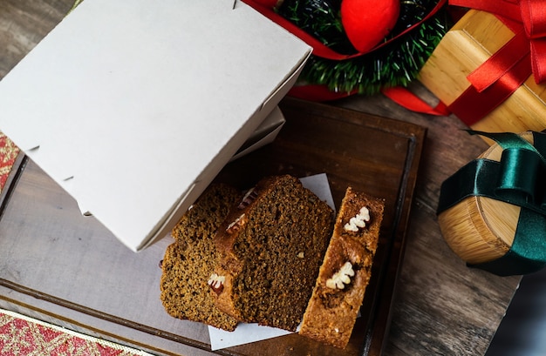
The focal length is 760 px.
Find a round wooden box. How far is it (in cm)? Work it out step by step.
Location: (481, 223)
Endpoints: (466, 261), (520, 134)
Span in the image = √((520 - 466)² + (261 - 134)²) = 138 px
Real span ≈ 8.6 cm
Distance from the camera = focal length × real span / span in the image = 760 × 8.6 / 138 = 47.4 cm
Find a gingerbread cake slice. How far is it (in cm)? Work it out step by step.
Location: (344, 271)
Endpoints: (324, 342), (365, 194)
Span in the image = √((365 - 324)² + (342 - 194)²) = 154 px
Real span ≈ 9.4 cm
Distance from the camera = focal length × real span / span in the image = 760 × 9.4 / 154 = 46.4 cm
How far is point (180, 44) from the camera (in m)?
0.43
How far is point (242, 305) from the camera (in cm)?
47.1
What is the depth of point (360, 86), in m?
0.53
